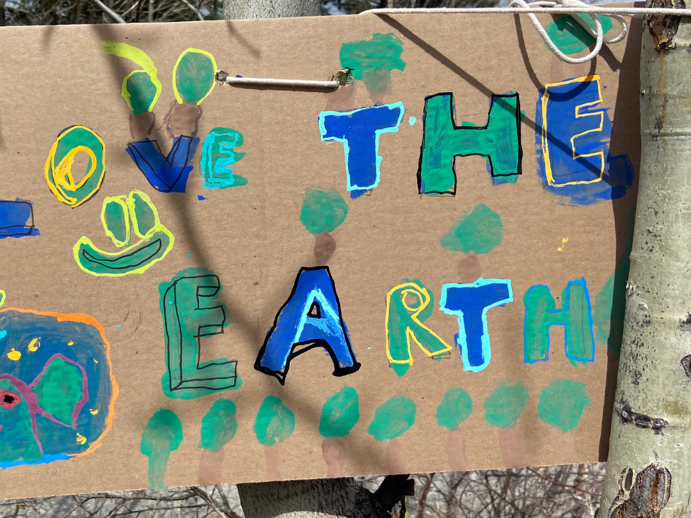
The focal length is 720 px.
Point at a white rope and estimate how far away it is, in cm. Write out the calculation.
Position in the image: (278, 82)
Opposite edges: (215, 78), (344, 83)
Span in the image = √((344 − 215)² + (83 − 78)²) = 129 px
Real span ≈ 10.9 cm
Depth = focal length × real span ÷ span in the image = 720 × 10.9 ÷ 129 = 60.8 cm
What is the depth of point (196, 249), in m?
0.61
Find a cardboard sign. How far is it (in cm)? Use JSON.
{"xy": [241, 252], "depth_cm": 61.7}
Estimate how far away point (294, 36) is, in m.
0.61
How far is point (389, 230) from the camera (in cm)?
62.3
